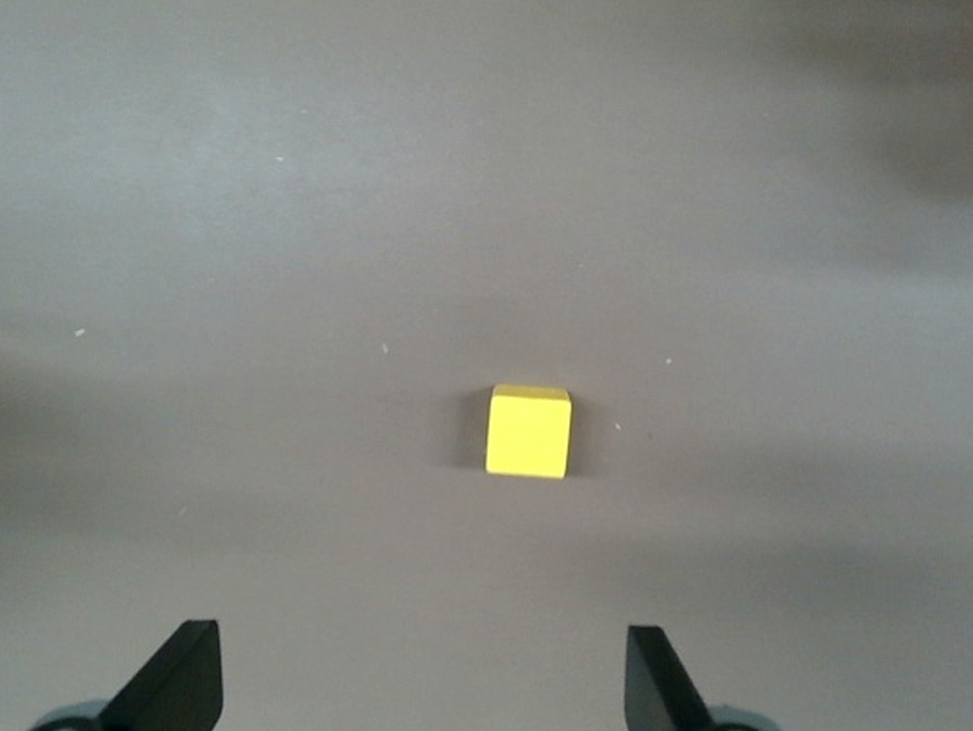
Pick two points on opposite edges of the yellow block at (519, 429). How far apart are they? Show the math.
Actual span ≈ 4.7 cm
Opposite edges: (490, 428), (568, 433)
Apparent span = √((568 − 490)² + (433 − 428)²) = 78 px
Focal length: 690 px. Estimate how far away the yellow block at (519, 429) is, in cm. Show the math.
Distance = focal length × actual span ÷ apparent span = 690 × 4.7 ÷ 78 = 41.6 cm
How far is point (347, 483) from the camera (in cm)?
49.1
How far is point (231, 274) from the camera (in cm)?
47.2
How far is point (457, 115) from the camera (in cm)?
44.3
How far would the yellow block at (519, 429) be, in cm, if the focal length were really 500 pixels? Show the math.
Distance = focal length × actual span ÷ apparent span = 500 × 4.7 ÷ 78 = 30.1 cm
